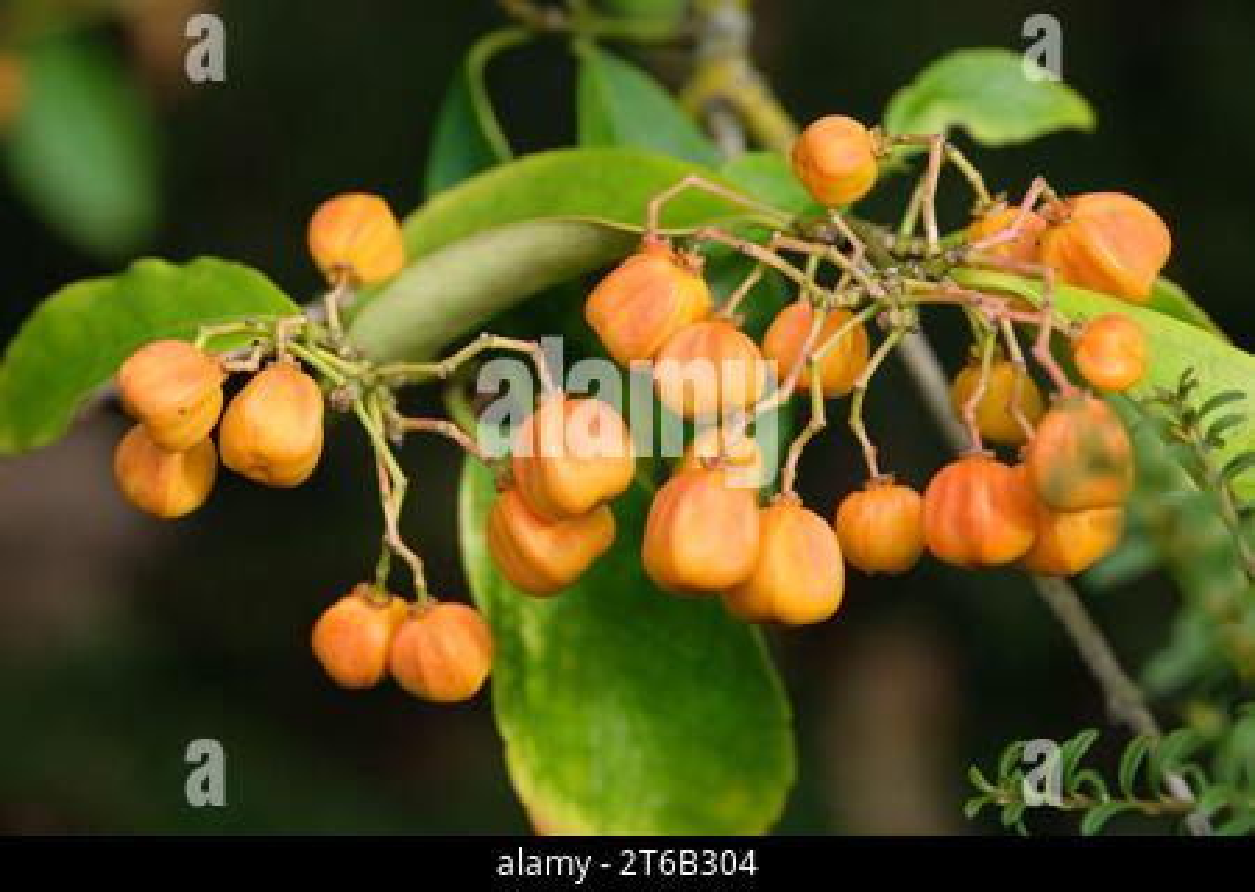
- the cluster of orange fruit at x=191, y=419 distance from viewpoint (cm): 28
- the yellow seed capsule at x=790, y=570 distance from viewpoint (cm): 28
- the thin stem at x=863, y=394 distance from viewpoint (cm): 29
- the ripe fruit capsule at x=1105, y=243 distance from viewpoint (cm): 28
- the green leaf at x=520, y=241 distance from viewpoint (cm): 31
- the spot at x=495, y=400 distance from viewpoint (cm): 33
